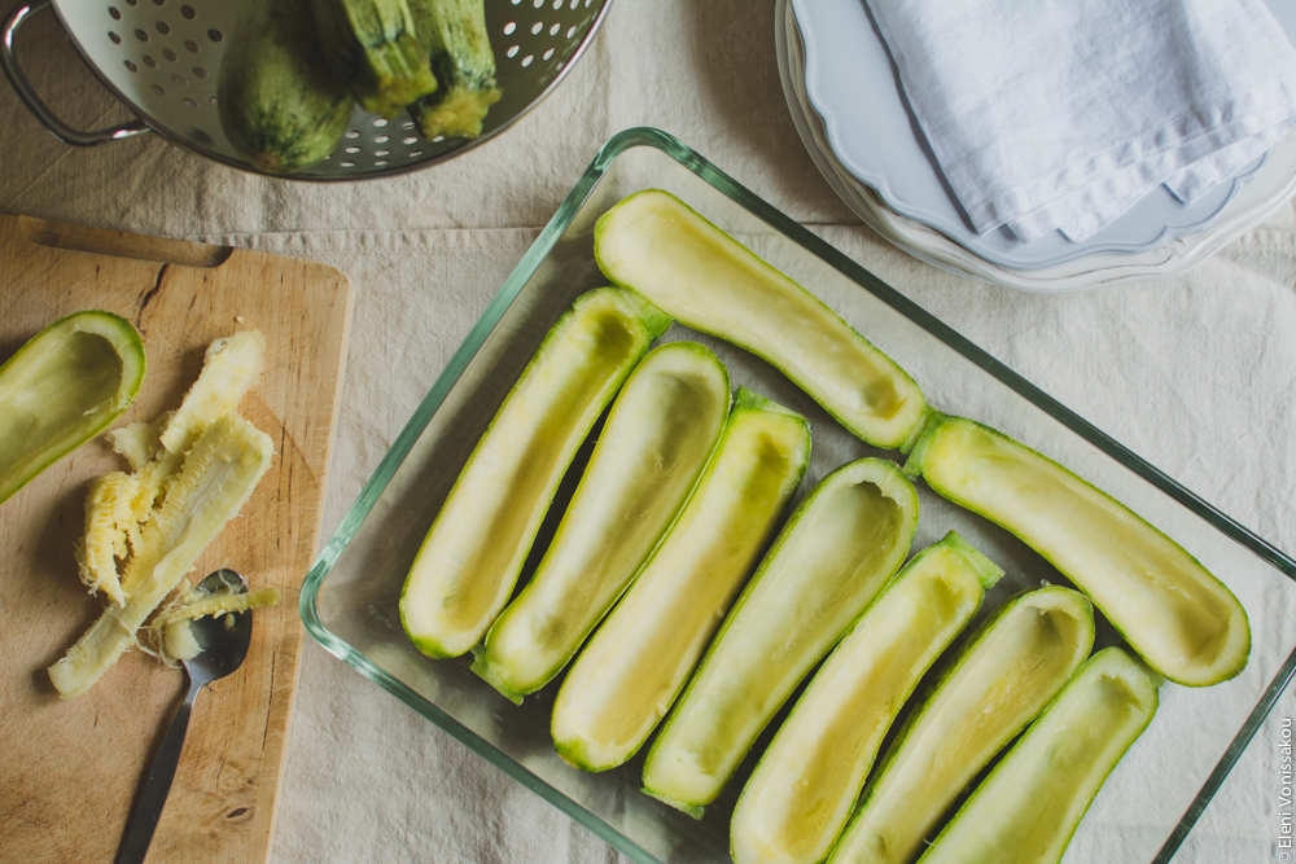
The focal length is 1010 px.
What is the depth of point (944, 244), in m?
0.398
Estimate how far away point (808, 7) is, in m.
0.393
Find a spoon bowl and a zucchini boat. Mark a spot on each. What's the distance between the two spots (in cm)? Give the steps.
Spoon bowl: pixel (219, 634), depth ≈ 40.3 cm
Zucchini boat: pixel (682, 587), depth ≈ 40.8 cm
Offset in the image plane ≈ 18.5 cm
Depth offset = 40.8 - 40.3 = 0.5 cm
Distance = sqrt(offset in the image plane^2 + depth offset^2) = sqrt(18.5^2 + 0.5^2) = 18.5 cm
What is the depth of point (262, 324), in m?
0.416
